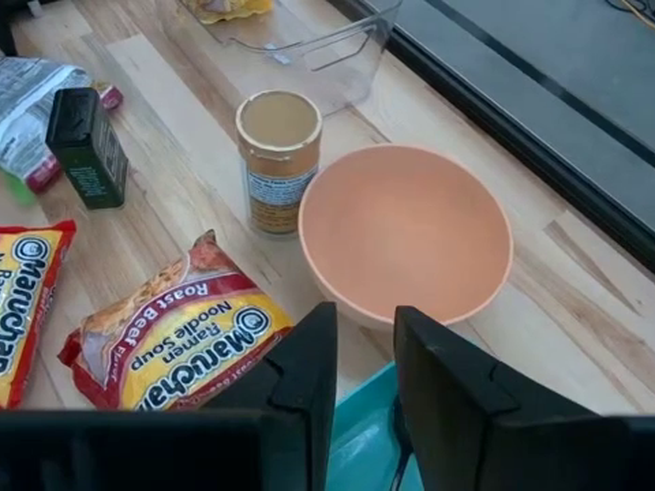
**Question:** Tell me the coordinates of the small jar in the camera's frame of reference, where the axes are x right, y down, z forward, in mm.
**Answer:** (-33, -87, 306)

